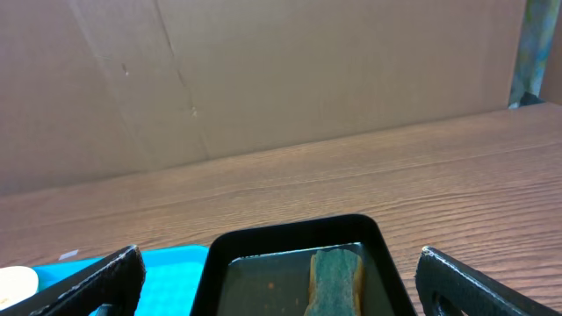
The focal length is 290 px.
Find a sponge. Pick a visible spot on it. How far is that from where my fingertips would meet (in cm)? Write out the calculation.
Where the fingertips would meet: at (277, 261), depth ≈ 9.5 cm
Sponge: at (336, 264), depth ≈ 28.2 cm
Ahead = object depth − fingertip depth = 28.2 − 9.5 = 18.7 cm
Right of the fingertips ≈ 5.8 cm
Down from the fingertips ≈ 7.2 cm
Total distance = √(ahead² + right² + down²) = √(18.7² + 5.8² + 7.2²) = 20.9 cm
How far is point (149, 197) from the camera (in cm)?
54.5
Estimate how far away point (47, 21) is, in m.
0.515
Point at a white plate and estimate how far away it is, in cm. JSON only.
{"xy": [18, 276], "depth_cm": 36.9}
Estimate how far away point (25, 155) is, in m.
0.643
